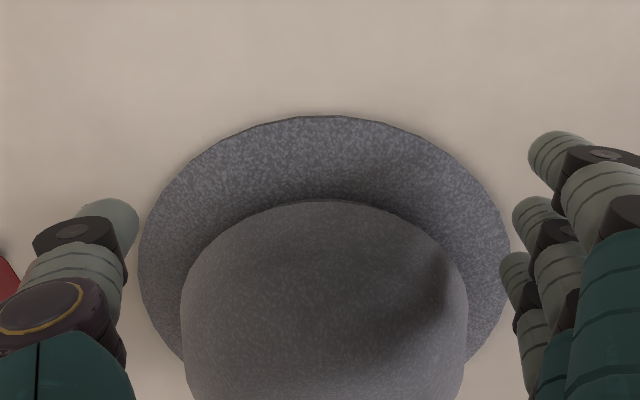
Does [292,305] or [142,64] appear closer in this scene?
[292,305]

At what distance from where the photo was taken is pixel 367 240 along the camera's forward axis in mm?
233

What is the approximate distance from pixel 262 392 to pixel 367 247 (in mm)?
111

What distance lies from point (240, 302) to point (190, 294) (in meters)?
0.060

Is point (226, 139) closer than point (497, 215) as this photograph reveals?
Yes

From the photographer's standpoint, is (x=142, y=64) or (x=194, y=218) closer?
(x=142, y=64)

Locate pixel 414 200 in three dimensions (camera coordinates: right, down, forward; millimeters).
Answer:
(73, 0, 278)

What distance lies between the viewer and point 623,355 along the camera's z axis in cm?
6.2

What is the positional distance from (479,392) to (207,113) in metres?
0.408

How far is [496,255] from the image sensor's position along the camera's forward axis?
0.309 m

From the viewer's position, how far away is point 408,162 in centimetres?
27.0

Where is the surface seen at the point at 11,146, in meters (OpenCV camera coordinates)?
(-0.239, -0.041, 0.280)

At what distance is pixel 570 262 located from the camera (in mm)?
143

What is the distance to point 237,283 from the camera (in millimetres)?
227

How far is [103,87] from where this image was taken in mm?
259

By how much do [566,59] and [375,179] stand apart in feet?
0.503

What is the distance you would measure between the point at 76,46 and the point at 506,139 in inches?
12.40

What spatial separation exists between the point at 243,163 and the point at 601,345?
238 mm

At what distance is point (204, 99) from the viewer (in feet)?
0.862

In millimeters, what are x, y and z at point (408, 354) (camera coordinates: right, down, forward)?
(54, 94, 221)

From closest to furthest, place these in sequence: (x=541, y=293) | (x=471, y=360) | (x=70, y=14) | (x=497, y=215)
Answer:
(x=541, y=293) → (x=70, y=14) → (x=497, y=215) → (x=471, y=360)

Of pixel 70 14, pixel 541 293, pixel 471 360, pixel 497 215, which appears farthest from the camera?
pixel 471 360

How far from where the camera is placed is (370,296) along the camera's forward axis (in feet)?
0.710
